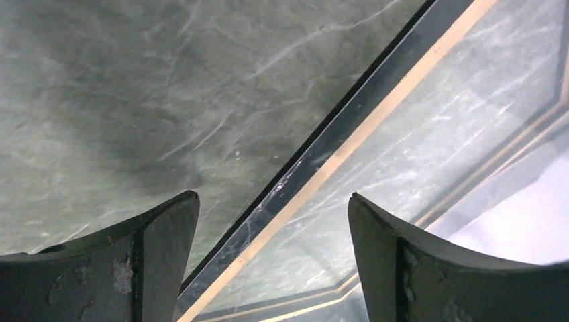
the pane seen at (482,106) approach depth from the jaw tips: 130 mm
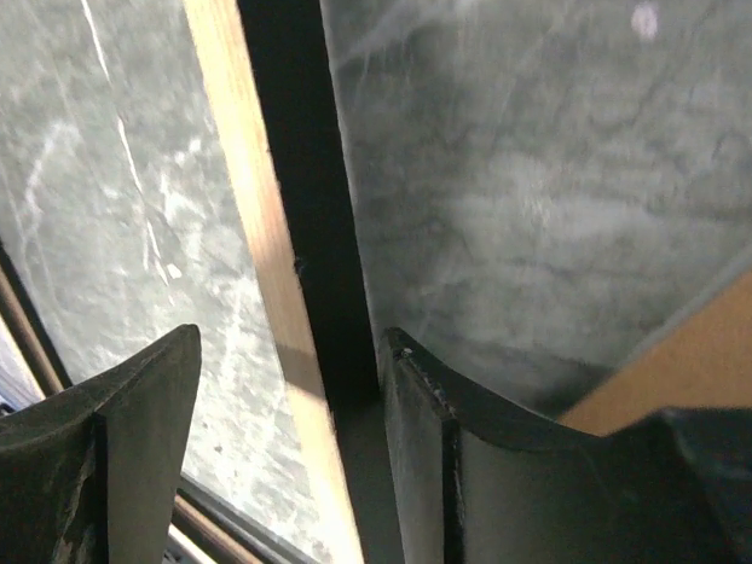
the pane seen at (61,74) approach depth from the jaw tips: 105 mm
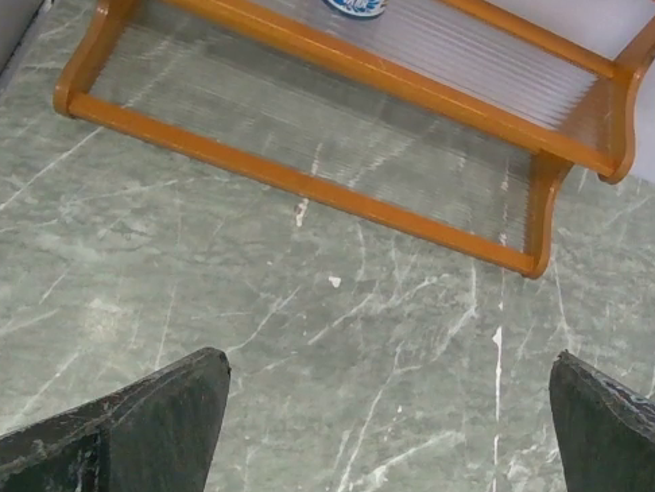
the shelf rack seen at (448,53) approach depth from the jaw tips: 415 mm
